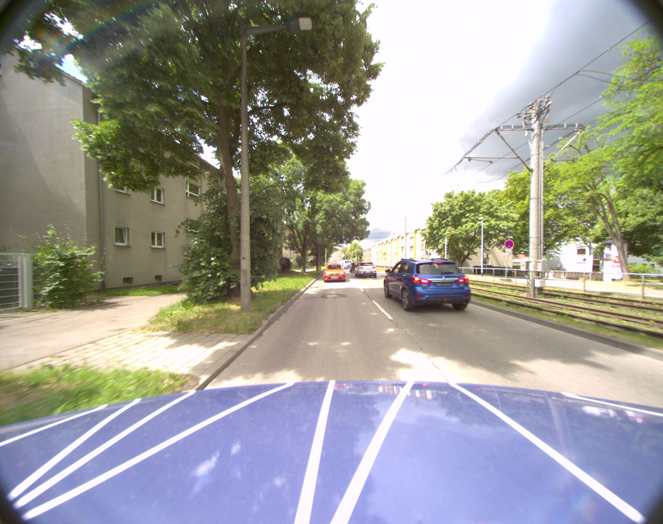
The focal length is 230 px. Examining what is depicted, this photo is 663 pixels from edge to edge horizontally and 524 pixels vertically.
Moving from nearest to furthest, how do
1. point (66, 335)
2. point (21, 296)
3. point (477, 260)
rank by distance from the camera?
point (66, 335) < point (21, 296) < point (477, 260)

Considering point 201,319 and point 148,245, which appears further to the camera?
point 148,245

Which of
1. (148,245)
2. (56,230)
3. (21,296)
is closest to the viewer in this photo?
(21,296)

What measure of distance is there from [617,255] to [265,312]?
85.8 ft

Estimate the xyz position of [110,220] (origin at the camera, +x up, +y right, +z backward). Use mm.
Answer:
(2142, -10939, -11449)

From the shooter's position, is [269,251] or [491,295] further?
[491,295]

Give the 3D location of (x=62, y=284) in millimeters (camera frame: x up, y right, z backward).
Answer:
(-591, -8004, -6894)

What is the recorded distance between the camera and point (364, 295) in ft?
39.2

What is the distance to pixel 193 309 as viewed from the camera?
7337mm

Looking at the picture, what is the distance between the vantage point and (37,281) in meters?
7.11

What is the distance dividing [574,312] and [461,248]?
28.5 m

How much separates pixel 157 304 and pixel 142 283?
578cm

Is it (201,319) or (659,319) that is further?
(659,319)

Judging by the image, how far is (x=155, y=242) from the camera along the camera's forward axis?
1416 centimetres

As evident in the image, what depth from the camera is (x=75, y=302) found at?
7356mm

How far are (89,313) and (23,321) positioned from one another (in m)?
1.23

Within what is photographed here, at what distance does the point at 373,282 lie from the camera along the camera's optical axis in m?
19.1

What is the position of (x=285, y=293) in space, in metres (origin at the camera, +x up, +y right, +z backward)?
(-1.36, -2.29, -11.16)

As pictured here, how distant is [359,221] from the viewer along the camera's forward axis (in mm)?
28470

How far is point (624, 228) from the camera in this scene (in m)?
21.7

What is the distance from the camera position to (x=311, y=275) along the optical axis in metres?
25.1

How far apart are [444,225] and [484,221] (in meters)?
4.98

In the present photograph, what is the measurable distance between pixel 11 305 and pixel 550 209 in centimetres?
4842
